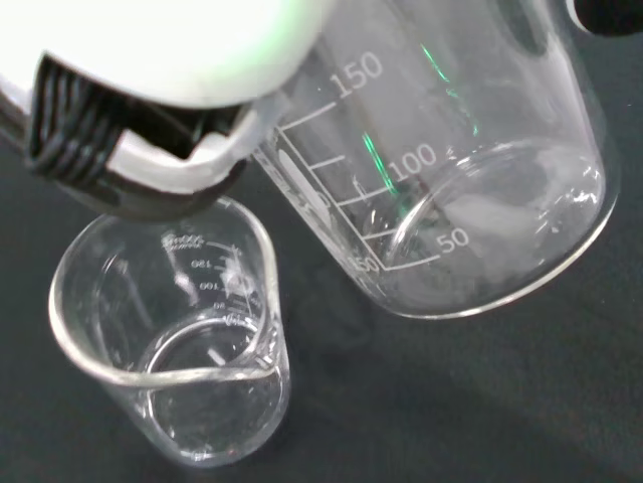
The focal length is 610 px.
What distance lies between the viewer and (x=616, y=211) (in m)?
0.33

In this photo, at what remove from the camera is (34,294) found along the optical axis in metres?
0.30

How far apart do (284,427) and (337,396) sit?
0.086 ft

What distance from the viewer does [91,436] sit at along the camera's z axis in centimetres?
26.5

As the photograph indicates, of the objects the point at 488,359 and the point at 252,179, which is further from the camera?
the point at 252,179

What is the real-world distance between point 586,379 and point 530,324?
3.3cm

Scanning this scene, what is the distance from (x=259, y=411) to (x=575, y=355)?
145mm

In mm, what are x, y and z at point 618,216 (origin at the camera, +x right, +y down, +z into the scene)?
(154, -13, 325)

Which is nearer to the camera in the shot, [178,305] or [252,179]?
[178,305]

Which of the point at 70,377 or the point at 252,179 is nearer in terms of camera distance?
the point at 70,377

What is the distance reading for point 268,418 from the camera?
0.863ft

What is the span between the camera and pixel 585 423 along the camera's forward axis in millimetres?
265

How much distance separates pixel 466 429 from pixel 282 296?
10.4 centimetres

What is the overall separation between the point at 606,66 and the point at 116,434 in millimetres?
347

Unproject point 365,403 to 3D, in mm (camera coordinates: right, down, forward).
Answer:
(18, 71, 271)

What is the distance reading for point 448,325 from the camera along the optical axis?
0.29 metres

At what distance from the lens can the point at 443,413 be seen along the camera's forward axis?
26.8 cm

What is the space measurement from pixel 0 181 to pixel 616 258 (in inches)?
12.94

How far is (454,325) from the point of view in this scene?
0.957 ft

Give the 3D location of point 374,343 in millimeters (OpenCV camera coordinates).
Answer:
(23, 47, 287)

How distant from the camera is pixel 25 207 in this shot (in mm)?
332
